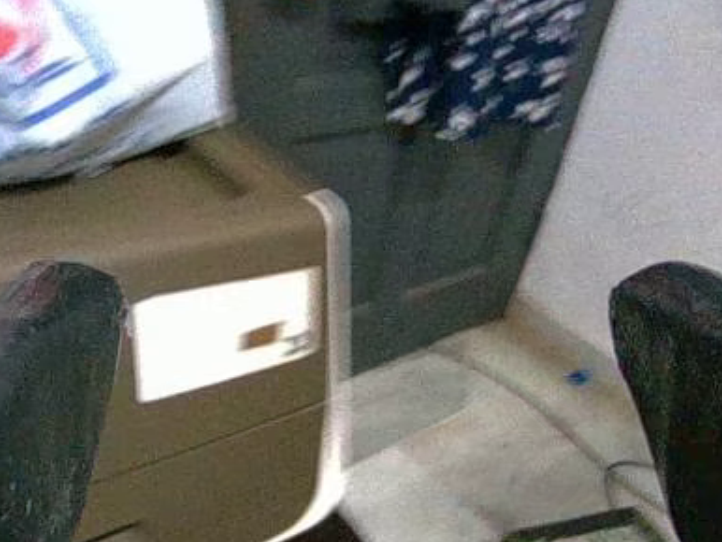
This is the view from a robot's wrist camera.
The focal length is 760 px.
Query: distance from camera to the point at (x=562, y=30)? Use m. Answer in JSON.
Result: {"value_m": 1.149}
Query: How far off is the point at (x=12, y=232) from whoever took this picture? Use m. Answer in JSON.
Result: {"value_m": 0.357}
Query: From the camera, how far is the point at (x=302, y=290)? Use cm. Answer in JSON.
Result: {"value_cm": 40.9}
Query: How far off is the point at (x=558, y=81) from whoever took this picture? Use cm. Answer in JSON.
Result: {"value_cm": 119.1}
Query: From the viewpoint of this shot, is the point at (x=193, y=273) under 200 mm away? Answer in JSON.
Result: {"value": false}
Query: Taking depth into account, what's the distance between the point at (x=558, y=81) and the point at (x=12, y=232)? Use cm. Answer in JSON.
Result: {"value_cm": 99.9}
